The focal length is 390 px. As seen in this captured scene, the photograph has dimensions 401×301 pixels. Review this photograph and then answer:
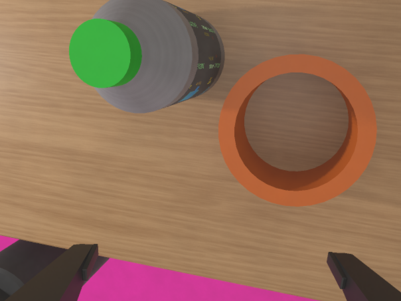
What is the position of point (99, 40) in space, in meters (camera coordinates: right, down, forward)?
(-0.045, -0.048, 0.173)

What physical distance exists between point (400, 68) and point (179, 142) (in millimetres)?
170

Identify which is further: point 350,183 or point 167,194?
point 167,194

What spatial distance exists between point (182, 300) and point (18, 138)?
1.053 metres

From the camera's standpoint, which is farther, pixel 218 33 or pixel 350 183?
pixel 218 33

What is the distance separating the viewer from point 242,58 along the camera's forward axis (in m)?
0.291

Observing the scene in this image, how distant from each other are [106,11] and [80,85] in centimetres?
13.8

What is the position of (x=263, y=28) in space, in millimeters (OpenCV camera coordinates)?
(46, -88, 283)

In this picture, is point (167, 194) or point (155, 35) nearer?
point (155, 35)

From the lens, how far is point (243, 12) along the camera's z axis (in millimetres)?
284

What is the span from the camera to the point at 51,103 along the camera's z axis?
13.33 inches

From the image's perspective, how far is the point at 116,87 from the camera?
0.197 meters

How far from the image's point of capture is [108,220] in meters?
0.350

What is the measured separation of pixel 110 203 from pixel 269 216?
13.9 centimetres

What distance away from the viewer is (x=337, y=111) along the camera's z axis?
0.929 feet

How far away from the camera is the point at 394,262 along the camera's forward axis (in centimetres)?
29.7

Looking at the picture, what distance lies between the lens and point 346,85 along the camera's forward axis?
0.765 feet

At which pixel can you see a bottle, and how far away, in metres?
(146, 53), 0.188 metres
